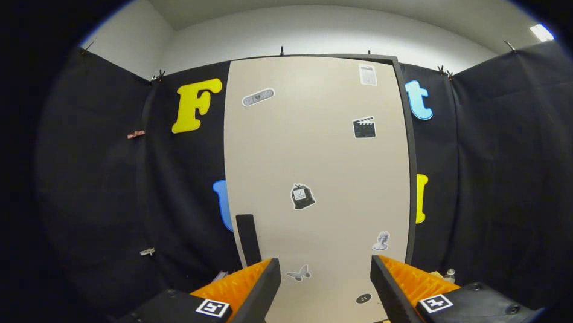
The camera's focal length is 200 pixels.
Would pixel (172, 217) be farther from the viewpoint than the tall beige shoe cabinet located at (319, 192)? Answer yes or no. yes
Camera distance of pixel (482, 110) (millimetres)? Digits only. 633
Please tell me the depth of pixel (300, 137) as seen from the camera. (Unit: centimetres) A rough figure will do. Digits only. 33
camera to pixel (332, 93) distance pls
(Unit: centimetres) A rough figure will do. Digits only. 34
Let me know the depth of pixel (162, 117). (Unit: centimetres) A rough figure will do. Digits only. 90
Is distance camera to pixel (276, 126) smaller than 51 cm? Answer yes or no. yes
